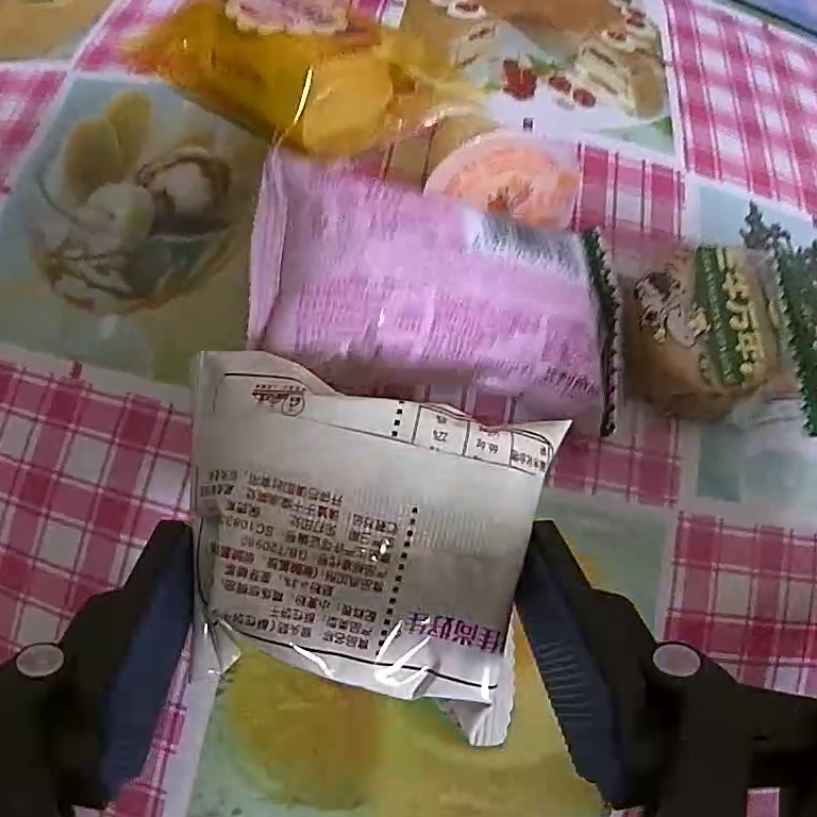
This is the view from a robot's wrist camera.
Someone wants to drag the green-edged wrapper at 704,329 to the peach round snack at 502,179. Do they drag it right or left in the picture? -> left
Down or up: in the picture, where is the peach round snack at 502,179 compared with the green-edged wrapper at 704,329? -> up
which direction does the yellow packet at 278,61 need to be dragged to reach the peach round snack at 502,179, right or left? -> right
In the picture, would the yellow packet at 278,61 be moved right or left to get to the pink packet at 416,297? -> right
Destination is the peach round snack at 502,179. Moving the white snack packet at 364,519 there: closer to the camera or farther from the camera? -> farther
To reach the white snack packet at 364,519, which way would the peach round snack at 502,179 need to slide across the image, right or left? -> left
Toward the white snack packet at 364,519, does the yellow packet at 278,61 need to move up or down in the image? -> down
